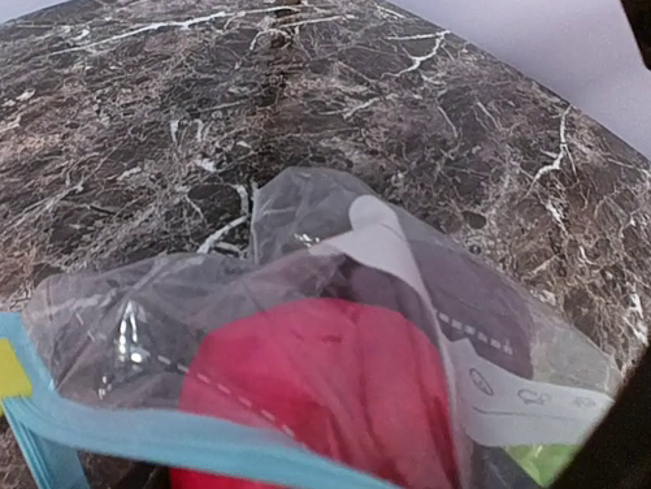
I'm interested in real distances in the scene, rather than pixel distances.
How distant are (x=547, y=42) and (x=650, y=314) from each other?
38.5 centimetres

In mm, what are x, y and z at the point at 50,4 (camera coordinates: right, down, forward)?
(-314, -269, 388)

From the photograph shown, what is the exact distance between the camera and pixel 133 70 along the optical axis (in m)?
0.307

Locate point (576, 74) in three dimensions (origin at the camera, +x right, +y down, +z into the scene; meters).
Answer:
(0.320, -0.210, 0.476)

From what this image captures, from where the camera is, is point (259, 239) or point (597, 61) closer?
point (259, 239)

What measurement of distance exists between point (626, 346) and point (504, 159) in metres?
0.170

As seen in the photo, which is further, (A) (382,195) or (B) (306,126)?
(B) (306,126)

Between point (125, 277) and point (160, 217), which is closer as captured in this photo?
point (125, 277)

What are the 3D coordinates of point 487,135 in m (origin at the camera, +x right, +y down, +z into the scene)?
(0.135, -0.088, 0.345)

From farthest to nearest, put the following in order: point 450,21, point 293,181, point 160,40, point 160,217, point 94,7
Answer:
point 450,21, point 94,7, point 160,40, point 293,181, point 160,217

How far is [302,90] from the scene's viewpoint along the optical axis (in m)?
0.330

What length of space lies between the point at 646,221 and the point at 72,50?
20.64 inches

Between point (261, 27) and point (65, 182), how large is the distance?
25.7cm

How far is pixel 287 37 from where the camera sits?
1.275ft

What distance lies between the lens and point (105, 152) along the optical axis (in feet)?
0.807

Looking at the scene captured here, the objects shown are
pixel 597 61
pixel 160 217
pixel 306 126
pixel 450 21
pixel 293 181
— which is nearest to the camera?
pixel 160 217

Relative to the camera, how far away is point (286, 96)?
12.57 inches

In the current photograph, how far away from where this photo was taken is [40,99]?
0.878ft

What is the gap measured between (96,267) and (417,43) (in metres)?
0.396

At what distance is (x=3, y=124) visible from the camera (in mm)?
243

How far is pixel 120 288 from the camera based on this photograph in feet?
0.623

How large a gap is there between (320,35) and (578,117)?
292mm

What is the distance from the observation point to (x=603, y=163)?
1.211 feet
